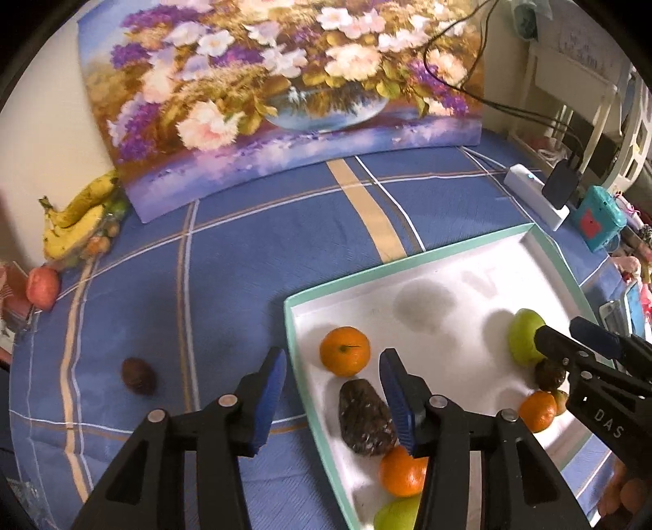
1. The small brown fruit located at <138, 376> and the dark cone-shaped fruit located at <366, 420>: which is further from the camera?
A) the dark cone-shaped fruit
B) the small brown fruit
B
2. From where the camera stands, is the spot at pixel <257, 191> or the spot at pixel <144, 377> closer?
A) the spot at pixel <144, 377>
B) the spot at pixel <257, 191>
A
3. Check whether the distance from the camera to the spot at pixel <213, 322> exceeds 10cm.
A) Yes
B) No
A
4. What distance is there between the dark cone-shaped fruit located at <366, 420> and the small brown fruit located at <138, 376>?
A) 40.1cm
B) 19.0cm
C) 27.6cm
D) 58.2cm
B
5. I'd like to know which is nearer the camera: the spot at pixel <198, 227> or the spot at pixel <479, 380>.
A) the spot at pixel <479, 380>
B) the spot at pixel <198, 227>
A
